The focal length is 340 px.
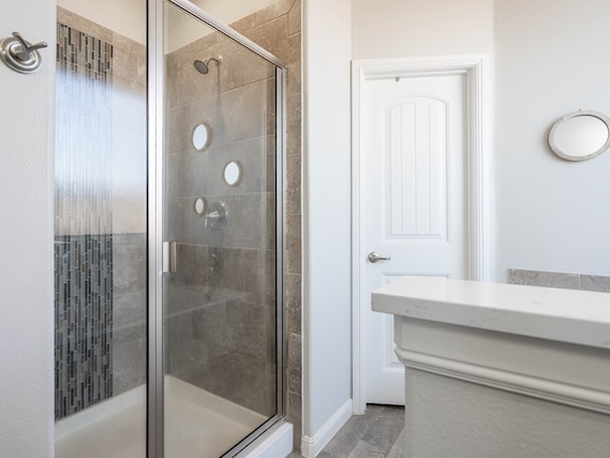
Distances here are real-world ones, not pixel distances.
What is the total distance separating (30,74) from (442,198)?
2034mm

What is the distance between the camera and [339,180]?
2.00 m

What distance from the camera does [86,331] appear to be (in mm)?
1119

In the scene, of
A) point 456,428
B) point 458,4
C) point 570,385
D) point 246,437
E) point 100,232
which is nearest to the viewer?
point 570,385

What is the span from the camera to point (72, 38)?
107 cm

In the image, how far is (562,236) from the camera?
1.92 metres

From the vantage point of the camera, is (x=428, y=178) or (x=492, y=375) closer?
(x=492, y=375)

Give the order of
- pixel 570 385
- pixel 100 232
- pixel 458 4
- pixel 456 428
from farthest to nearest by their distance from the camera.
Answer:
pixel 458 4, pixel 100 232, pixel 456 428, pixel 570 385

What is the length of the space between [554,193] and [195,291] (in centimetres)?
199

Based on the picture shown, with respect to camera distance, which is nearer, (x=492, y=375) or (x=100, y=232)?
(x=492, y=375)

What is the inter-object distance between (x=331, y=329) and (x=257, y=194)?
2.81 feet

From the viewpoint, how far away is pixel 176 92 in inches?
52.1

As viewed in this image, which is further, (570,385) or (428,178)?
(428,178)

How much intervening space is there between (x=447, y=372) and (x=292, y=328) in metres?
1.30

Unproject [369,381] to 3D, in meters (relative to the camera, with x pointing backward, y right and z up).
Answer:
(-2.21, 0.42, -0.99)

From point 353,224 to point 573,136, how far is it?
1271 millimetres

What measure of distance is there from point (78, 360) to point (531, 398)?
1262 millimetres

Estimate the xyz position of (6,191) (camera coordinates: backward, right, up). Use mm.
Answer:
(-729, -662, 83)

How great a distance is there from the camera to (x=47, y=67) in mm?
796

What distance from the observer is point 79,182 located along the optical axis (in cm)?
109

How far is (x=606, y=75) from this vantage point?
1837mm

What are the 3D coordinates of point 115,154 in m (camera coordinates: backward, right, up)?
(-1.17, -0.67, 0.26)

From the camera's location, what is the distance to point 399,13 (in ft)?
6.86
